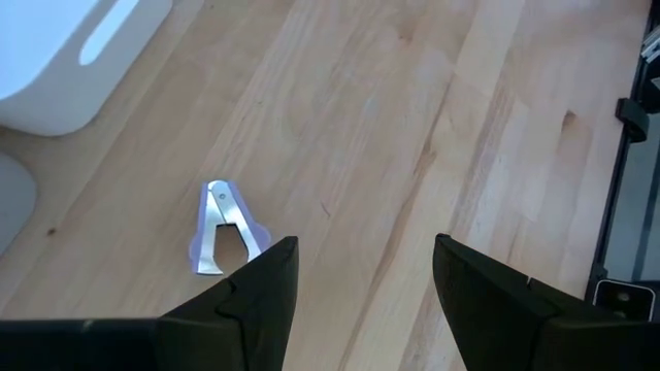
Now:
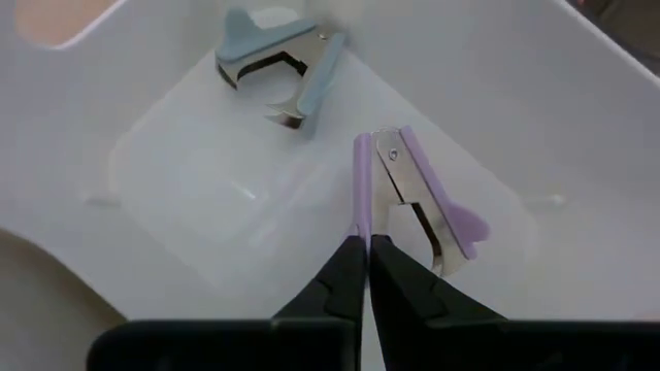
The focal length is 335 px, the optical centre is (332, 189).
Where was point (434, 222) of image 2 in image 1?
moved
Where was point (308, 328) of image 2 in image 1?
on the gripper
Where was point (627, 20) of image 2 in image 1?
out of view
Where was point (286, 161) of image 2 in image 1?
out of view
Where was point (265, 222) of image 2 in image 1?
out of view
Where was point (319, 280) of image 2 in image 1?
on the gripper
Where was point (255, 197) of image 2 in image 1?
out of view
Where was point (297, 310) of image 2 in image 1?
on the gripper
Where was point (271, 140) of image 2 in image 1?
out of view
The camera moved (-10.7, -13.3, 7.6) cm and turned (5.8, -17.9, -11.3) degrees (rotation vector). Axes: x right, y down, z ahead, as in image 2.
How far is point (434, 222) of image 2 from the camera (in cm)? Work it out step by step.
Match in image 1: it moved, so can't triangulate
Depth ~ 11.6 cm
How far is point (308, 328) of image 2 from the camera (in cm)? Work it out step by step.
Match in image 1: it moves with the camera, so can't triangulate
Depth ~ 3.5 cm
